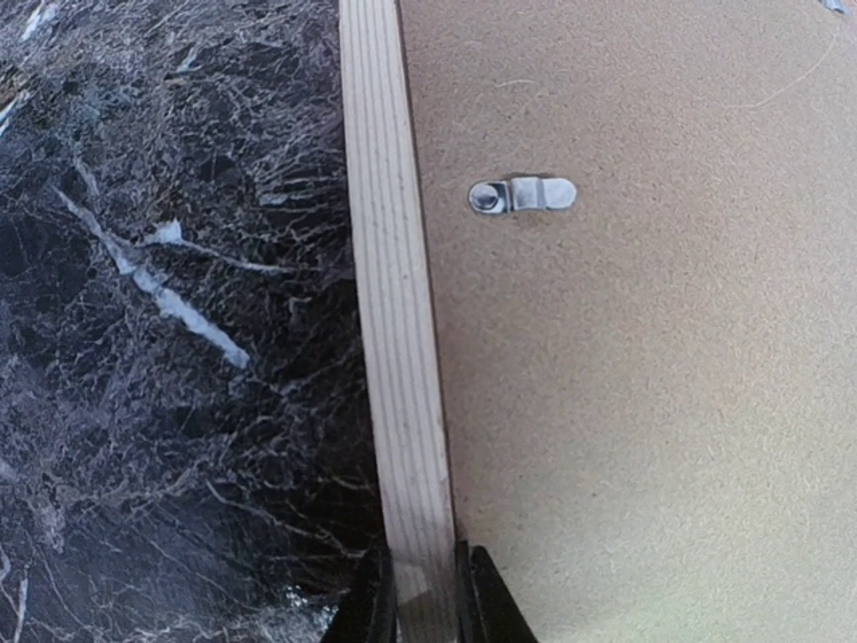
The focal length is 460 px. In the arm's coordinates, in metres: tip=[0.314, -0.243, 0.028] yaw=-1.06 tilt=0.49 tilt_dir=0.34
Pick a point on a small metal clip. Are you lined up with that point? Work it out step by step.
Small metal clip: pixel (525, 193)
Going straight down, the gripper lands at: (424, 550)
Gap right in the image ≈ 0.025 m
Gap up in the image ≈ 0.084 m
Image right, in the arm's axes = (cos(yaw), sin(yaw)) = (cos(-1.06), sin(-1.06)) = (0.489, -0.872)
Image up, in the arm's axes = (-sin(yaw), cos(yaw)) = (0.872, 0.489)
Move = gap right × image right + gap up × image up = 0.025 × (0.489, -0.872) + 0.084 × (0.872, 0.489) = (0.085, 0.019) m
Goal = tip + move = (0.314, -0.243) + (0.085, 0.019) = (0.399, -0.224) m
Distance to move = √(0.085² + 0.019²) = 0.087 m
Lined up (within 0.02 m)? 0.087 ≥ 0.02, so no
